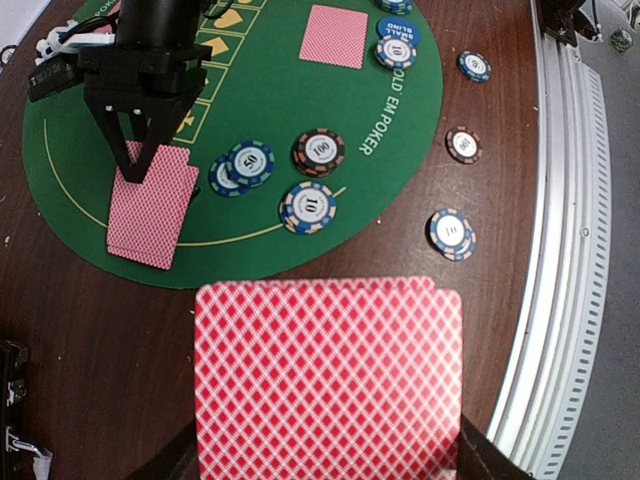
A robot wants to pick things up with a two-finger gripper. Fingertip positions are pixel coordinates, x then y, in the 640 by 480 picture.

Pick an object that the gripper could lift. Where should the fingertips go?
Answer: [[365, 46], [421, 69]]

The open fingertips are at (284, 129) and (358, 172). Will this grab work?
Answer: Yes

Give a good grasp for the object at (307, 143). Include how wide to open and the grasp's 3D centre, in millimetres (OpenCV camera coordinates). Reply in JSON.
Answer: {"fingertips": [[281, 148], [355, 160]], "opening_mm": 65, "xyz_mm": [-9, -83, 282]}

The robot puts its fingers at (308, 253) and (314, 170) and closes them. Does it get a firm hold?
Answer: No

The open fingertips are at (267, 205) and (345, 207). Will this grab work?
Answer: Yes

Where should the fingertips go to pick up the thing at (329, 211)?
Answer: [[267, 205], [346, 215]]

